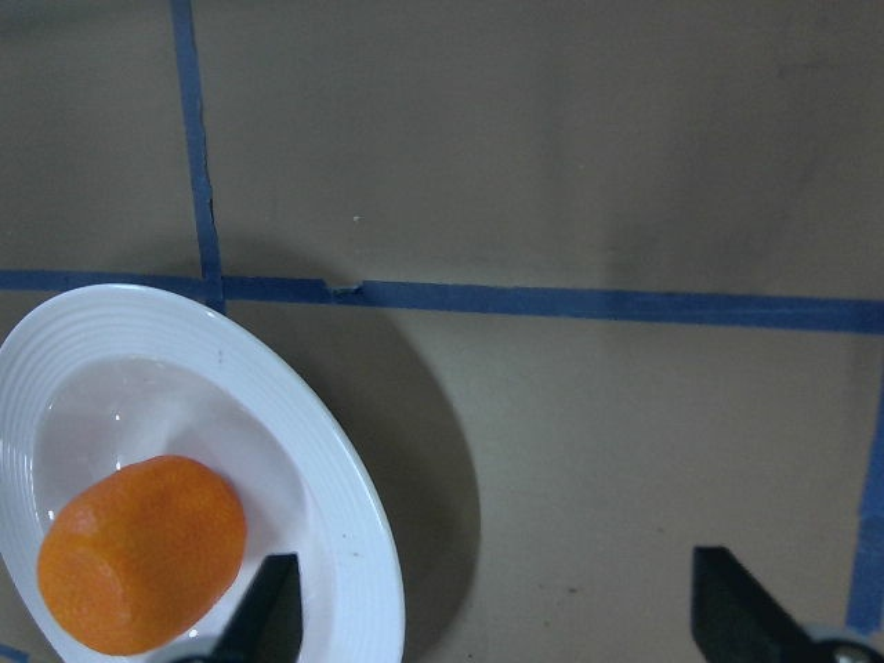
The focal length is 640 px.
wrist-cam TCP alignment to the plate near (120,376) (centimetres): left by 14.9 / up by 2.6
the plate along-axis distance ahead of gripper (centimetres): 11.5
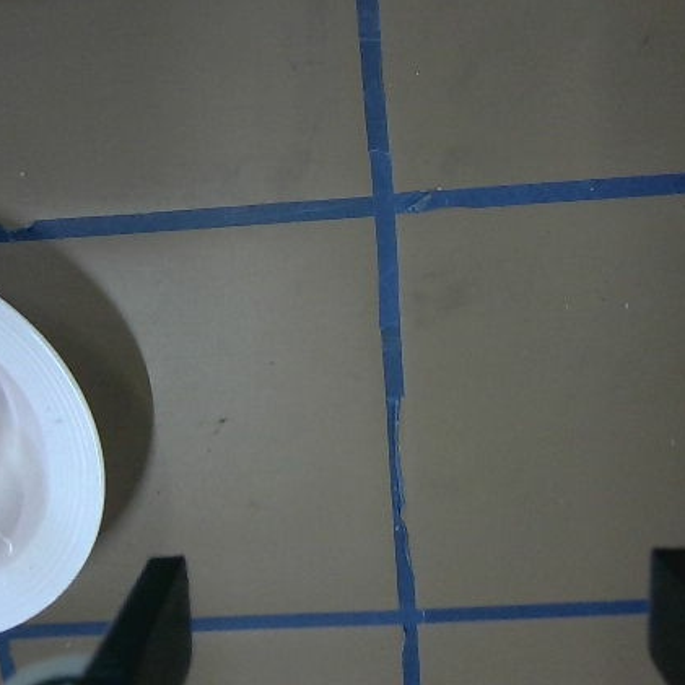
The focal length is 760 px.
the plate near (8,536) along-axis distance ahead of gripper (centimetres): 24.2
